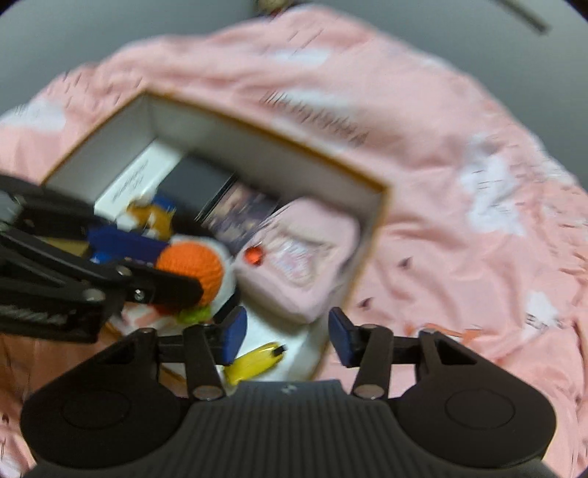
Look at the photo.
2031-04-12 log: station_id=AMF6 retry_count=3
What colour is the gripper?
Black, with some blue
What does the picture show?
A black robot gripper is over an open box of small items, including a pink pouch and a fuzzy orange object, on pink patterned fabric.
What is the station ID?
The station ID is AMF6.
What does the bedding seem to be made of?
It seems to be made of soft cloth.
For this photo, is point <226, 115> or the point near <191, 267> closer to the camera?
the point near <191, 267>
